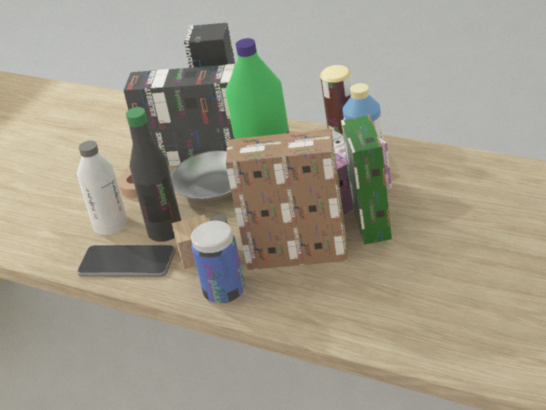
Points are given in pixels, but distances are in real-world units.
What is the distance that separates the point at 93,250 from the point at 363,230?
44.3 centimetres

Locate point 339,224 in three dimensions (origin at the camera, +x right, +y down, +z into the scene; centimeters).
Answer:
(10.1, 2.9, 170.0)

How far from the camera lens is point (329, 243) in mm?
1723

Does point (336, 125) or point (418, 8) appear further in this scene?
point (418, 8)

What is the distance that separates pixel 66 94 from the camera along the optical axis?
229.1 cm

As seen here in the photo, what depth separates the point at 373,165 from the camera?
5.520 feet

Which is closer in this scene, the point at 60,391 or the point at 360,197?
the point at 360,197

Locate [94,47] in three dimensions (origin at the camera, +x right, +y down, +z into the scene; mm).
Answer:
(-596, -525, 3775)

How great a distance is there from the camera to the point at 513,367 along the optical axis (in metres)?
1.515

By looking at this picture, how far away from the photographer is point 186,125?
1968 mm

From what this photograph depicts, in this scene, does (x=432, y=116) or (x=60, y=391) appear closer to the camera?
(x=60, y=391)

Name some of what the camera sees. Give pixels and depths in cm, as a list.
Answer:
- phone [126, 260]: 181.0 cm

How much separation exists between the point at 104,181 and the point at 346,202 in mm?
393

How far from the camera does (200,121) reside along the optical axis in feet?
6.433

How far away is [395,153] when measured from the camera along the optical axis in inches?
77.00

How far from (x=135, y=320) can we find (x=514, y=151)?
1083 mm

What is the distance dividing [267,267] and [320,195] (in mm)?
161

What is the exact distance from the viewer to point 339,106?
6.400 feet
